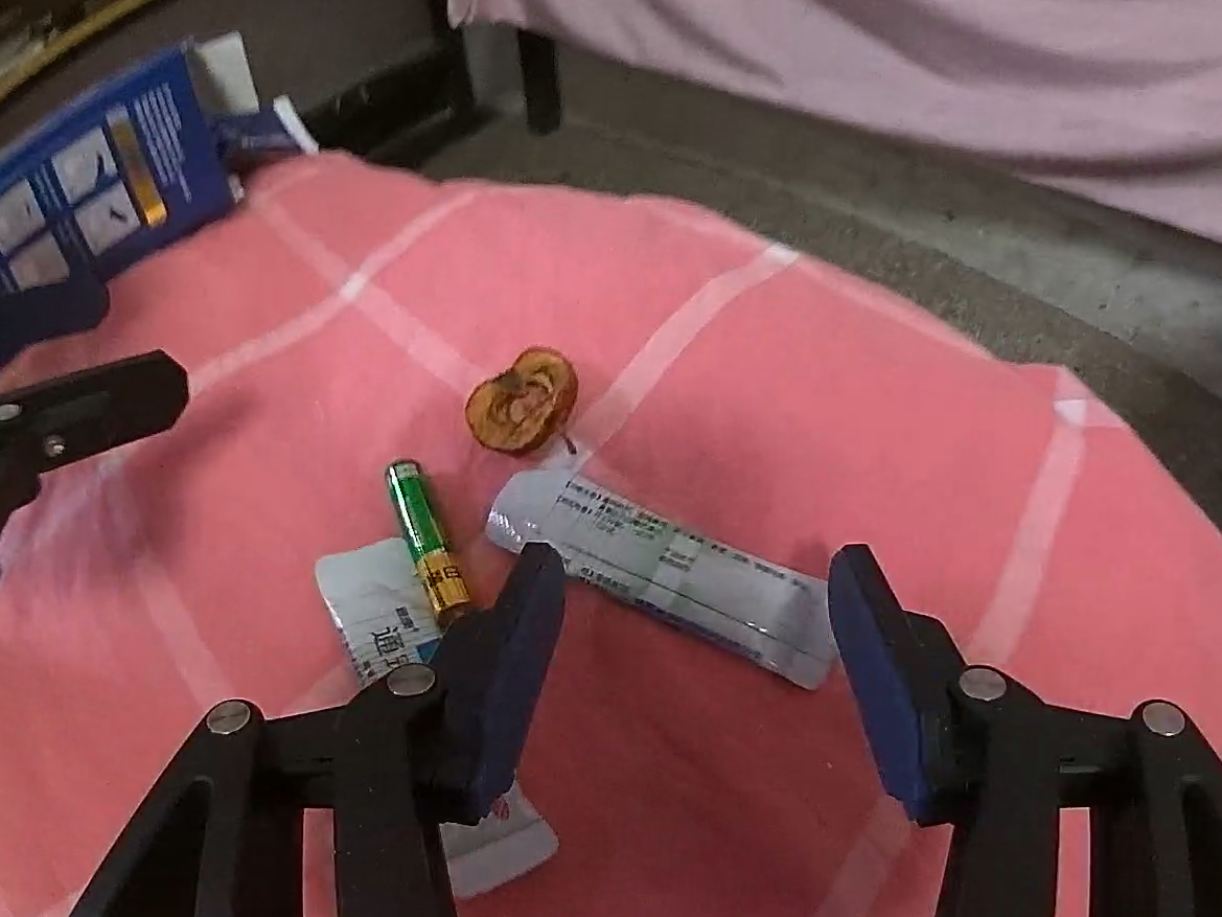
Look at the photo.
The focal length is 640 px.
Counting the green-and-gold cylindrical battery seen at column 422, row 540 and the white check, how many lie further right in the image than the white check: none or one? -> none
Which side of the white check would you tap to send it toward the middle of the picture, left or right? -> right
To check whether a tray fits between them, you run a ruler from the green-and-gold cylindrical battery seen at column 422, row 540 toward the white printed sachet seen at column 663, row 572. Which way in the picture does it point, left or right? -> right
